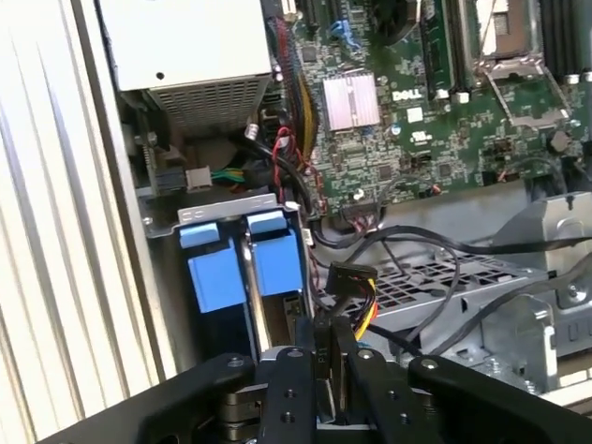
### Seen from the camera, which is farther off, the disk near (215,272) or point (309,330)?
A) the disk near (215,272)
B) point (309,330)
A)

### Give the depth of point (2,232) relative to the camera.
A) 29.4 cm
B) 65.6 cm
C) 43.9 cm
A)

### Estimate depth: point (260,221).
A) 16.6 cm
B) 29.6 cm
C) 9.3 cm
A)

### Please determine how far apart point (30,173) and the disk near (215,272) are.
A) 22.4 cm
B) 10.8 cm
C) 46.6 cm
A)

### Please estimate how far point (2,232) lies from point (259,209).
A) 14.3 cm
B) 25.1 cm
B)

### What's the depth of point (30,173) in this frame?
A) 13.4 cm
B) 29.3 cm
B)

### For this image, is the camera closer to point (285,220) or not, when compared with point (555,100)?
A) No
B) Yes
B)

